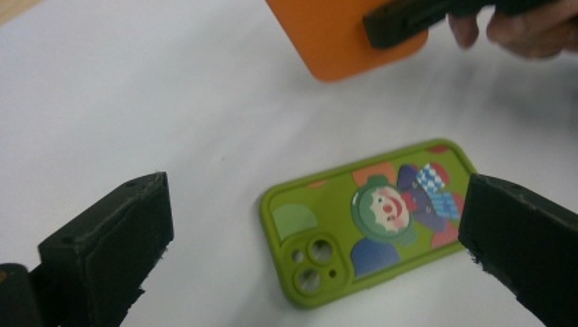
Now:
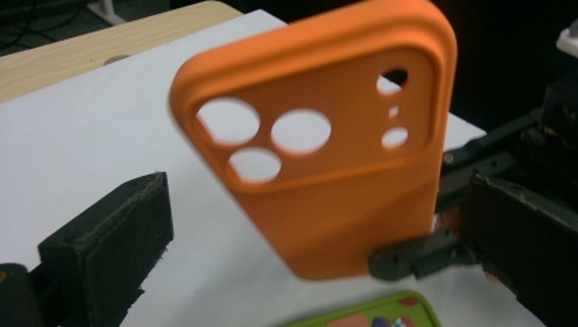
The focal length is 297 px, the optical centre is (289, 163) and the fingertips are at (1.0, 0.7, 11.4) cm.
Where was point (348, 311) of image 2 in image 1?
[373, 160]
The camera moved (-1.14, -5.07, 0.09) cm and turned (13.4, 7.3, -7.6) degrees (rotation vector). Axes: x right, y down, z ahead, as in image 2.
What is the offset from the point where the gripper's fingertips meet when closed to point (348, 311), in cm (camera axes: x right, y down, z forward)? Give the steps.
In image 1: (373, 160)
Lens distortion: small
With the camera's turn undone = (373, 160) rotated by (-13.4, -7.3, 7.6) degrees = (330, 238)
Shift in y = 238 − 311 = -73 px
Pixels from centre = 238 − 163 = 75 px
Depth = (focal length × move down − pixels from centre × move ahead) ÷ shift = (297 × (-5.07) − 75 × 0.09) ÷ (-73) = (-1505.79 − 6.75) ÷ (-73) = -1512.54 ÷ (-73) = 20.7 cm
Right of the camera = (x − centre x) × depth ÷ focal length = (348 − 289) × 20.7 ÷ 297 = 4.1 cm
Down from the camera = (y − centre y) × depth ÷ focal length = (311 − 163) × 20.7 ÷ 297 = 10.3 cm
From the fingertips = (right, down, depth) − fingertips = (4.1, 10.3, 20.7) − (1.0, 0.7, 11.4) = (3.1, 9.6, 9.3) cm
Would the fingertips close on that exact spot? no
